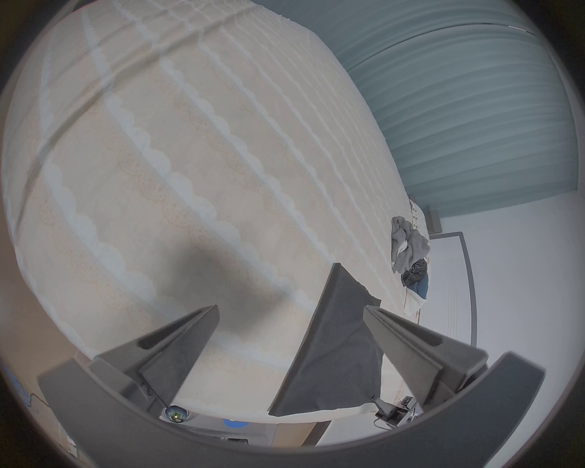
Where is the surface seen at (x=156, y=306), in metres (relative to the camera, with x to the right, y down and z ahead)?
(-0.097, 0.052, 0.087)

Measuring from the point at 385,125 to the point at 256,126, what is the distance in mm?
1453

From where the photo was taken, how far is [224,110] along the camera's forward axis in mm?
140

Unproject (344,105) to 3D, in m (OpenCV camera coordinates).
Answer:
(0.177, -0.431, 0.420)

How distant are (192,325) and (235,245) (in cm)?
8.2

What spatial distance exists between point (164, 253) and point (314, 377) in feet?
0.710

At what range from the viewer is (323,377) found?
16.7 centimetres

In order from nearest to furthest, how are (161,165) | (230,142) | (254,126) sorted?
(161,165) → (230,142) → (254,126)

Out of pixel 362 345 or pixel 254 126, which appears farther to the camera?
pixel 362 345

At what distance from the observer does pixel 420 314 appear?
0.871 metres

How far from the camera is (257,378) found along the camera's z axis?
127mm

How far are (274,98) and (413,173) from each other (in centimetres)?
158.9

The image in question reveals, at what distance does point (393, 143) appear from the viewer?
1117 millimetres

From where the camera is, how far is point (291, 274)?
6.99 inches

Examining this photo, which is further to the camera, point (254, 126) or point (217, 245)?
point (254, 126)

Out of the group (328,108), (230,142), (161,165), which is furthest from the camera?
(328,108)

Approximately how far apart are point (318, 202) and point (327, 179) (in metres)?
0.055

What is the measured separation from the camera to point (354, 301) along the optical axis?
0.771 ft

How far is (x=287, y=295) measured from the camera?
170 mm

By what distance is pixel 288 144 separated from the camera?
202 mm

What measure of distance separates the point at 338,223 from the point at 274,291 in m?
0.161

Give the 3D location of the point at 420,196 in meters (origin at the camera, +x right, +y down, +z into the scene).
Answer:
(1.386, -0.412, 1.367)
